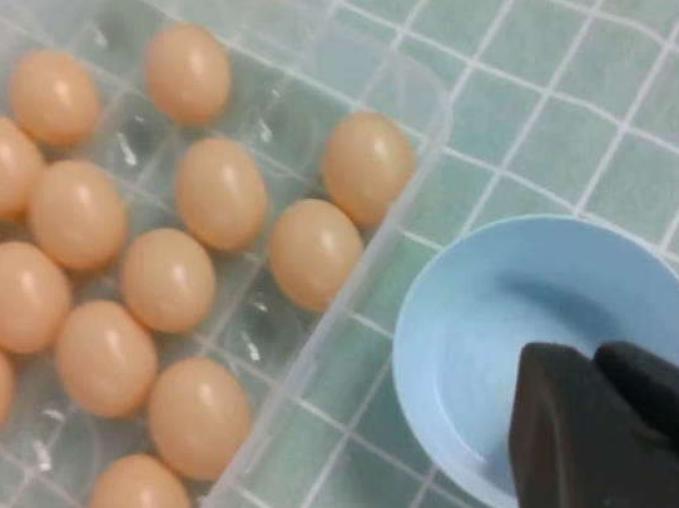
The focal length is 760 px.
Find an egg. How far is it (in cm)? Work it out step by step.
Position in the image: (198, 408)
Edge pixels: (165, 462), (227, 370)
Apparent size = sqrt((227 - 165)**2 + (462 - 370)**2) = 111 px
Real size ~ 4.6 cm
Distance = focal length * real size / apparent size = 760 * 4.6 / 111 = 31.5 cm
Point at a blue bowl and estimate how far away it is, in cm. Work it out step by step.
Position in the image: (554, 279)
Edge pixels: (416, 435), (644, 249)
Apparent size = sqrt((644 - 416)**2 + (435 - 249)**2) = 294 px
Real size ~ 11.7 cm
Distance = focal length * real size / apparent size = 760 * 11.7 / 294 = 30.2 cm
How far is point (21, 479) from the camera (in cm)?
35.9
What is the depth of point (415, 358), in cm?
32.4
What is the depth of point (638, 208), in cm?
34.2
